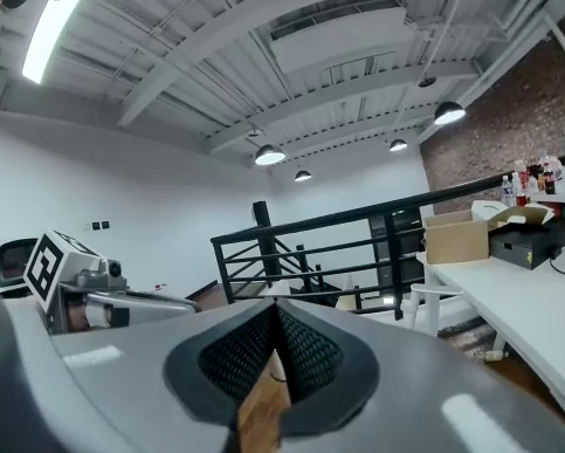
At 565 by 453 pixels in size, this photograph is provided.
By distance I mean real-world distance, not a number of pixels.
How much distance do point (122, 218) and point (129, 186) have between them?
0.446m

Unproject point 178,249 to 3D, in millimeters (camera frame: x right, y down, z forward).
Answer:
(-1667, 398, 2601)

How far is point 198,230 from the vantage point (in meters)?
3.048

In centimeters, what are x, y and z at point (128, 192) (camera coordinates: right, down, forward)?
(-207.1, -41.8, 188.6)

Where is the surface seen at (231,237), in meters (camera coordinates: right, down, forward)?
(-0.450, 0.095, 1.516)

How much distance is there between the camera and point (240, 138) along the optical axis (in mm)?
3211

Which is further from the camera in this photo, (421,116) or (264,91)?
(421,116)

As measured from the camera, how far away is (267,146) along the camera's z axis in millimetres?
2618

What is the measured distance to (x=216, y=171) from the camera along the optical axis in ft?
12.069

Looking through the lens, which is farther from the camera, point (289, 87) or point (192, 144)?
point (192, 144)

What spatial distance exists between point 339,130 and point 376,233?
393.2cm

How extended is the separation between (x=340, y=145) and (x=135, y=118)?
603.0cm

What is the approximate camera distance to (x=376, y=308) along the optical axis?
119.8 cm

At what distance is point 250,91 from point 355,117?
111.78 inches

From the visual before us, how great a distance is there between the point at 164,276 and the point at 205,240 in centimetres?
105.0

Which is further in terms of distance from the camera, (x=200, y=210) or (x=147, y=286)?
(x=200, y=210)

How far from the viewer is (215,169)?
3.642 metres

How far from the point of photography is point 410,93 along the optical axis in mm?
2647

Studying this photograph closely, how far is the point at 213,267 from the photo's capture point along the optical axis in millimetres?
3280

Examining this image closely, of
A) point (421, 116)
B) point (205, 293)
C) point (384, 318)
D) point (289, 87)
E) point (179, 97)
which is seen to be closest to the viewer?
point (384, 318)

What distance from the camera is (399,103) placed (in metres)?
3.215

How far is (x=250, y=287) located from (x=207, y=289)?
1.265 metres

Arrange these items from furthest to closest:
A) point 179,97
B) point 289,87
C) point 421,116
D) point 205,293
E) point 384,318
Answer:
point 421,116
point 205,293
point 289,87
point 179,97
point 384,318
